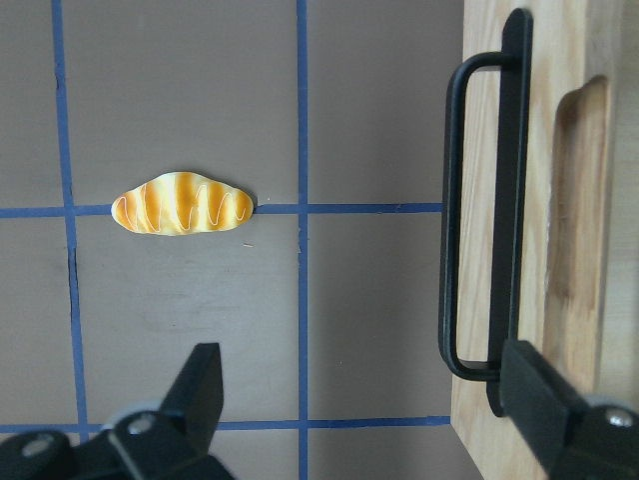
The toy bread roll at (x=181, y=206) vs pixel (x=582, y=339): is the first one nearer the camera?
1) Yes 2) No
2
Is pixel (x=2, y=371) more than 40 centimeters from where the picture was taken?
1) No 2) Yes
2
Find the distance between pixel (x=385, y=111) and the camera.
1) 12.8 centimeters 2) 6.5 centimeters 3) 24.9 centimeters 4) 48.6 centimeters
4
